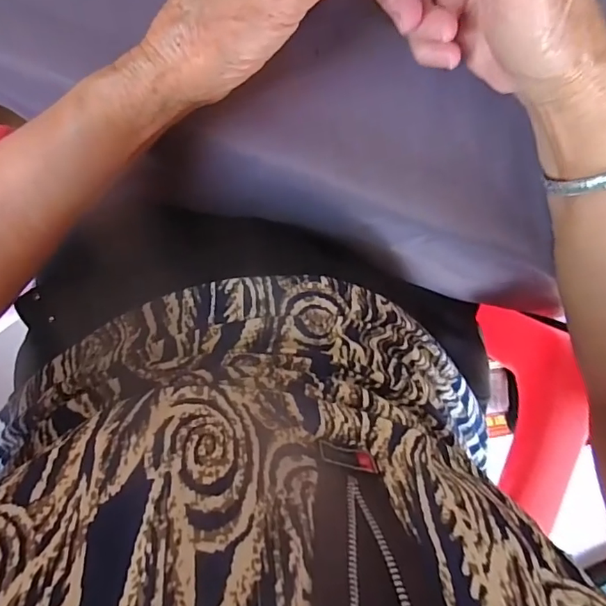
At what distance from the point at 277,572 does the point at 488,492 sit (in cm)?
12.6

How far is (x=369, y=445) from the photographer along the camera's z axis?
245 millimetres

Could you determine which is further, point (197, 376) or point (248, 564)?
point (197, 376)

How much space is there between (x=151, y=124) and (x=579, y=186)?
21.2 centimetres

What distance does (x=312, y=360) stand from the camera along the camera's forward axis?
0.275m

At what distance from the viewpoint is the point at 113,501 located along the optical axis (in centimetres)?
17.7

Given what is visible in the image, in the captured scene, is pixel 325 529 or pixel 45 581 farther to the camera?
pixel 325 529

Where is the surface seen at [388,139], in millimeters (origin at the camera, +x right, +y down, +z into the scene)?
(49, -98, 287)

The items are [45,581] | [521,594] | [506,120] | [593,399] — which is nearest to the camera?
[45,581]

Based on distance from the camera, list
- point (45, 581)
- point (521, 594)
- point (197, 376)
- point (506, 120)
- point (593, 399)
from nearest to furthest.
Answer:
point (45, 581) → point (521, 594) → point (197, 376) → point (506, 120) → point (593, 399)

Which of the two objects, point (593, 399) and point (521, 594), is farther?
point (593, 399)

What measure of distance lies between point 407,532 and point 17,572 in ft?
0.450

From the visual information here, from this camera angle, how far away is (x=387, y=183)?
0.296 metres

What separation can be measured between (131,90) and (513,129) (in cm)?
22.2

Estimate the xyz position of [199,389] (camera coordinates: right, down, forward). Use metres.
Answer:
(-0.049, 0.038, 0.227)

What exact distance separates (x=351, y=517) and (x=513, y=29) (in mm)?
203

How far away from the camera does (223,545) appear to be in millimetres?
172

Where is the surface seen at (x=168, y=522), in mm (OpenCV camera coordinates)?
(-45, 71, 169)

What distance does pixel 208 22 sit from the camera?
0.182 metres

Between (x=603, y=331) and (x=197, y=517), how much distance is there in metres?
0.255

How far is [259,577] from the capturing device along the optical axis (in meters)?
0.169

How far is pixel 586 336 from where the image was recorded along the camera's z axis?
0.322 metres

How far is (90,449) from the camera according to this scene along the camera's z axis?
0.632 feet
